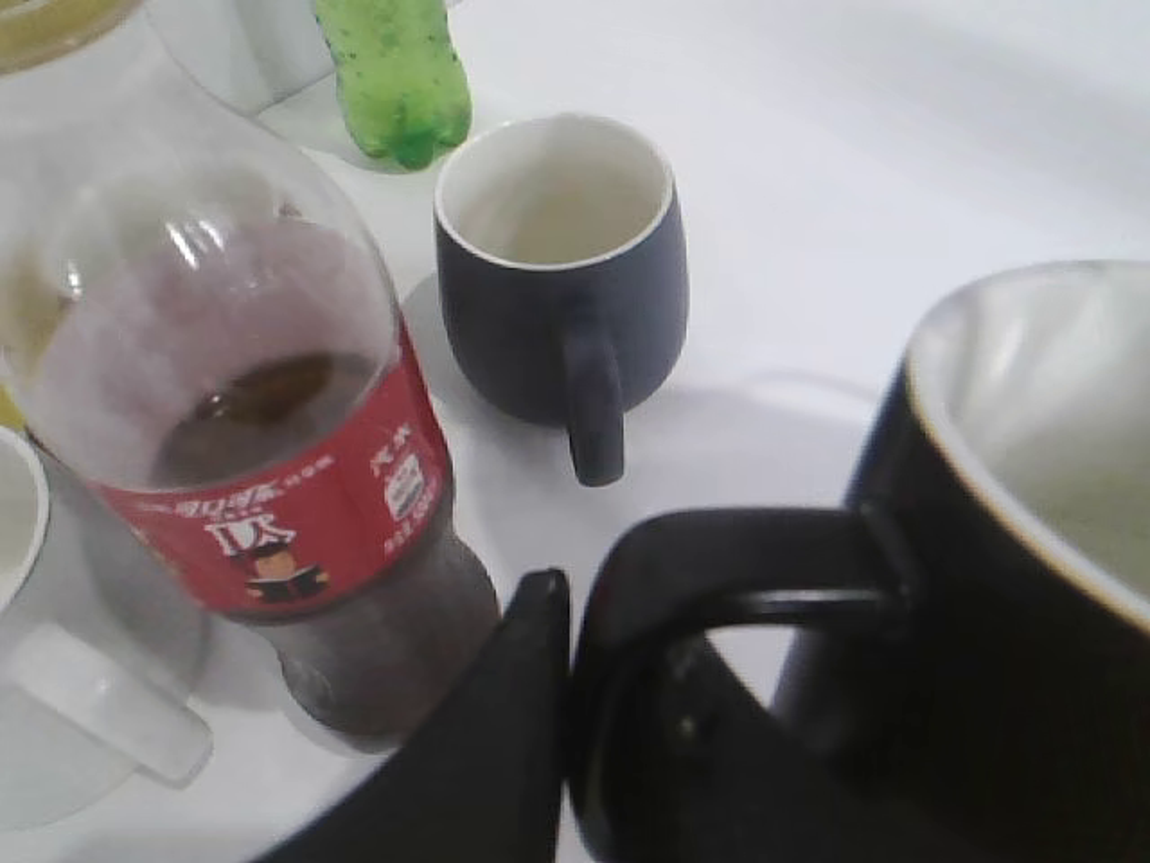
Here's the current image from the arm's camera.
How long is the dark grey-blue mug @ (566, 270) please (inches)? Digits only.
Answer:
4.9
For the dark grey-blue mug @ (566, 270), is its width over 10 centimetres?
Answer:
No
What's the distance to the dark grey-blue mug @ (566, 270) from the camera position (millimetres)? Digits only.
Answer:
257
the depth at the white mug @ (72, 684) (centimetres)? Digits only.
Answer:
20.8
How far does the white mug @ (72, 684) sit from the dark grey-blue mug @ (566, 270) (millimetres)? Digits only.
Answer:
162
